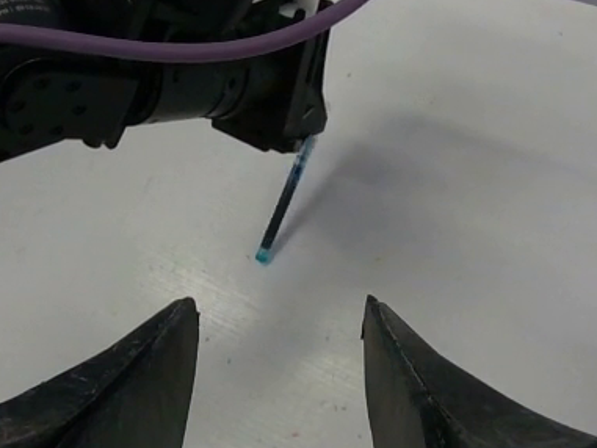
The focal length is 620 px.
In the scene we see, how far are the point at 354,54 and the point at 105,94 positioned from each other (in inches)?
13.95

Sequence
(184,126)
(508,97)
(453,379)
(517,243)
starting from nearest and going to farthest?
1. (453,379)
2. (517,243)
3. (508,97)
4. (184,126)

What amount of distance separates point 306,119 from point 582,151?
0.244 m

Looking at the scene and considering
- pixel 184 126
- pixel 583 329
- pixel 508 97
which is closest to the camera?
pixel 583 329

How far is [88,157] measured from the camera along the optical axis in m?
0.591

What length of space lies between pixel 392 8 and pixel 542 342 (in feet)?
1.113

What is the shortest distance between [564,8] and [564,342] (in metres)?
0.306

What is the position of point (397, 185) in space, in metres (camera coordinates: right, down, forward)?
(0.083, -0.032, 0.521)

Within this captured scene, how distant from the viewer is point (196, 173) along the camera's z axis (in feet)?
1.843

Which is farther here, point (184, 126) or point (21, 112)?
point (184, 126)

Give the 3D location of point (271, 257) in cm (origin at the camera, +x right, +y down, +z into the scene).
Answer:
(-2.2, 2.8, 51.7)

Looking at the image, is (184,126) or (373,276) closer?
(373,276)

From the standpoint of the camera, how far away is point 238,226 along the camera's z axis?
53.4 centimetres

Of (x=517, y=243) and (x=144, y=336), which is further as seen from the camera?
(x=517, y=243)

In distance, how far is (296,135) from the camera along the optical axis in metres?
0.408

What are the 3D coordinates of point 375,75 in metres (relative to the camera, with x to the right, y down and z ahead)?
(0.070, -0.136, 0.568)

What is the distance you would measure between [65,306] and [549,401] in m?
0.400

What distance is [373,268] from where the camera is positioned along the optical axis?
1.631 ft

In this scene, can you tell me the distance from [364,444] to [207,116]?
26.4 centimetres

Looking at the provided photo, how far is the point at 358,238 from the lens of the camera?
0.510 m

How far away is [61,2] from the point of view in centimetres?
27.5

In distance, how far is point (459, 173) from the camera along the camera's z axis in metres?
0.515

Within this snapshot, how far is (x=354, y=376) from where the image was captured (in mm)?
467
